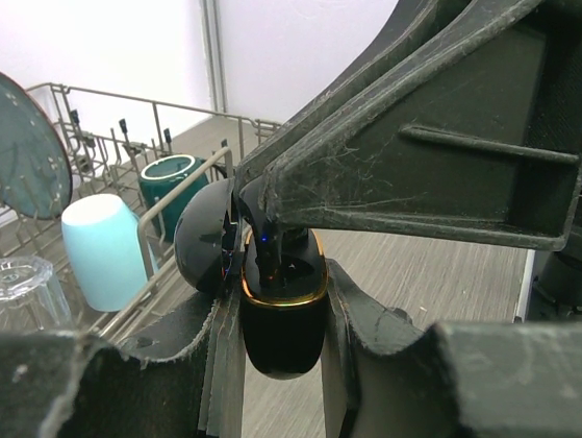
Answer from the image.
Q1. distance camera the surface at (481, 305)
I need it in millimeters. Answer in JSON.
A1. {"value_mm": 485}

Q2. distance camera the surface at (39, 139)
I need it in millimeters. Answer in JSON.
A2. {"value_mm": 484}

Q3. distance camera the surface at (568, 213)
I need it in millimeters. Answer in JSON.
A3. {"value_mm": 103}

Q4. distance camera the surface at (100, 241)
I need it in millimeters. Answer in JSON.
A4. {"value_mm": 386}

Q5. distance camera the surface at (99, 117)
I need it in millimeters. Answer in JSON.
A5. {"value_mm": 756}

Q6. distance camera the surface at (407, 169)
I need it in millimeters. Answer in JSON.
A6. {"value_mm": 95}

